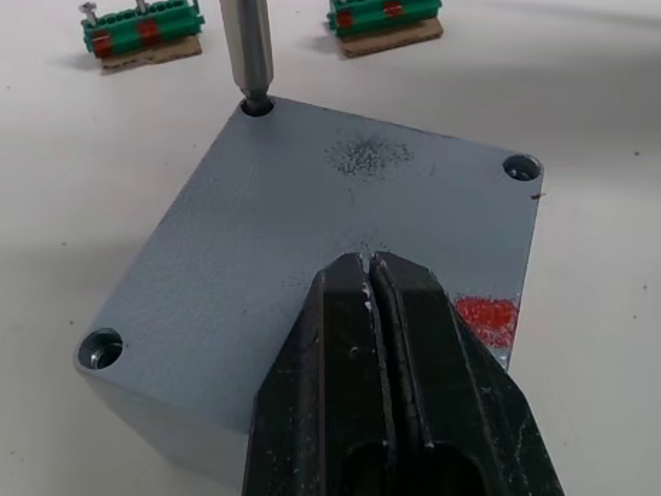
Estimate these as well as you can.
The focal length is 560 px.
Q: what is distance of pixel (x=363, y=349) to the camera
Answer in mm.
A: Estimated at 69 mm.
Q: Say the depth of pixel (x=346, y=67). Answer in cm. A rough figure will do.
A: The depth is 22 cm.
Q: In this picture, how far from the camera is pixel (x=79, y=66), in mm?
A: Estimated at 229 mm.
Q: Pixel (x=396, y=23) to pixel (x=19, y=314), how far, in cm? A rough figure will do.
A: They're about 18 cm apart.
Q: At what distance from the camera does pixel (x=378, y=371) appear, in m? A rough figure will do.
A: 0.07 m, roughly.
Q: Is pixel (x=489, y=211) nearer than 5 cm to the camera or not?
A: no
